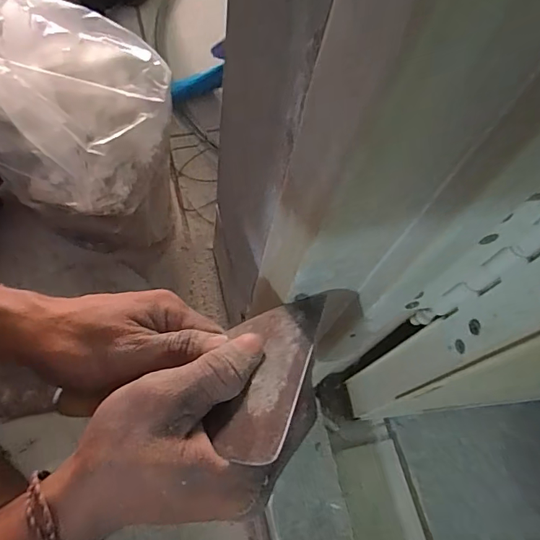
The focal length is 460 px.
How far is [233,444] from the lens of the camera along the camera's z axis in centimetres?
17.7

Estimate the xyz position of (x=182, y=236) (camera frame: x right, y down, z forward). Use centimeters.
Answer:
(-10.3, -3.7, 52.7)

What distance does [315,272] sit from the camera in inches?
8.36

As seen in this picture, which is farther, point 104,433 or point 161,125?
point 161,125

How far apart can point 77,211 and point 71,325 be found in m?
0.208

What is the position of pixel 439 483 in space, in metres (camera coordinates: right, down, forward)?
(0.163, 0.211, 0.456)

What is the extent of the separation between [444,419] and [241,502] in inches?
14.41

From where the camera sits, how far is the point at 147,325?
0.228 metres

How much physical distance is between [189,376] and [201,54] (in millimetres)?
629

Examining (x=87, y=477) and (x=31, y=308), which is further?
(x=31, y=308)

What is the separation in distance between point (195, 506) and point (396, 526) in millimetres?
313

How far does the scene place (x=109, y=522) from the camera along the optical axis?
0.182 metres

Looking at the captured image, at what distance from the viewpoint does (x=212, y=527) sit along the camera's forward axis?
1.281 ft

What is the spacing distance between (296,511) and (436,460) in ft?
0.563

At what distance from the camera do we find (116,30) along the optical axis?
0.476 m

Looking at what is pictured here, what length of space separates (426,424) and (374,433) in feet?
0.192

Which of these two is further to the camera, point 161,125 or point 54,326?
point 161,125

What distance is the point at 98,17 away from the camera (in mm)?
476

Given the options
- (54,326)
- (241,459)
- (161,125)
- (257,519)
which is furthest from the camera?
(161,125)

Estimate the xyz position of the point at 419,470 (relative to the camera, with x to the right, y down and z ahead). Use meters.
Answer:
(0.144, 0.199, 0.456)

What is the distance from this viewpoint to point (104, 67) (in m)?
0.452

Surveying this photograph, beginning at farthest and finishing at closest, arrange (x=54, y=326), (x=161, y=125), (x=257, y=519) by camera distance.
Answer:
(x=161, y=125) > (x=257, y=519) > (x=54, y=326)

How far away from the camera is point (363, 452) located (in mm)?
442
